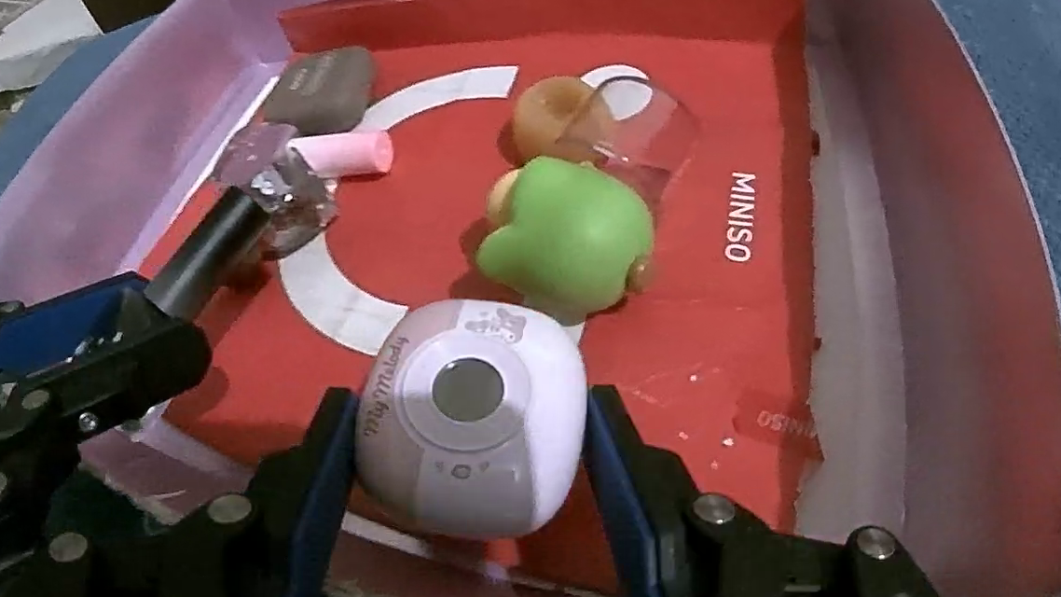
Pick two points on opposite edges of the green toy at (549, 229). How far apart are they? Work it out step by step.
True span ≈ 4.9 cm
Opposite edges: (489, 199), (646, 278)
Apparent span = √((646 - 489)² + (278 - 199)²) = 176 px
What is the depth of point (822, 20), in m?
0.185
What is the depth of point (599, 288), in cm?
14.1
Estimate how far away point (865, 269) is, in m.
0.140
